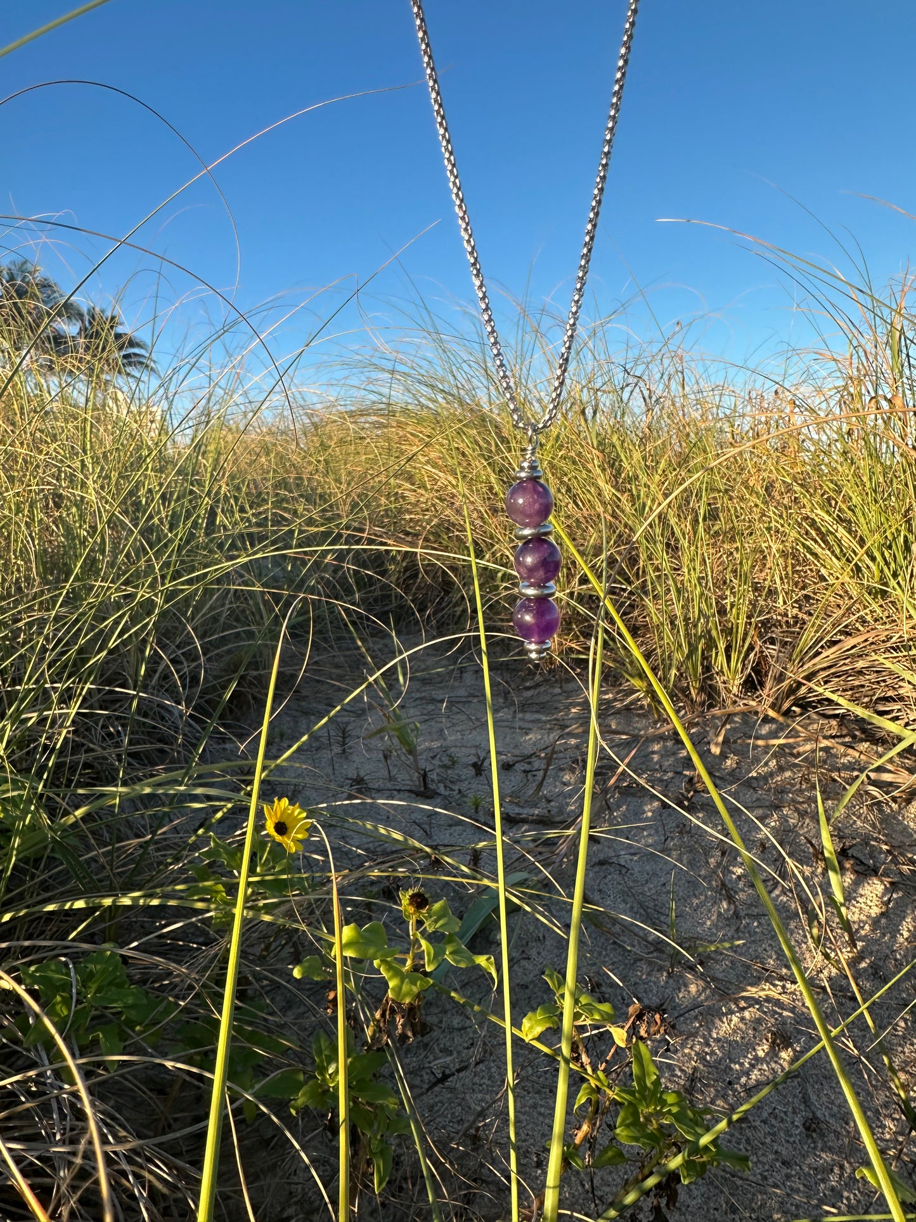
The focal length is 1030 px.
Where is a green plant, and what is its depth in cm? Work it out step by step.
Position in the image: (363, 1105)
Edge pixels: (316, 1033), (390, 1174)
Apparent size = √((390 − 316)² + (1174 − 1033)²) = 159 px
Physical size ≈ 15.9 cm
Distance = focal length × physical size / apparent size = 1030 × 15.9 / 159 = 103.0 cm
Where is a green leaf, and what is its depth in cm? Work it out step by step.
Position in the image: (645, 1075)
Edge pixels: (638, 1040), (650, 1108)
Apparent size = √((650 − 638)² + (1108 − 1040)²) = 69 px
Physical size ≈ 6.6 cm
Distance = focal length × physical size / apparent size = 1030 × 6.6 / 69 = 98.5 cm
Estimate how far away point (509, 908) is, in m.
1.446
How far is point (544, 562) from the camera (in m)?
1.281
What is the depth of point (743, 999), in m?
1.311
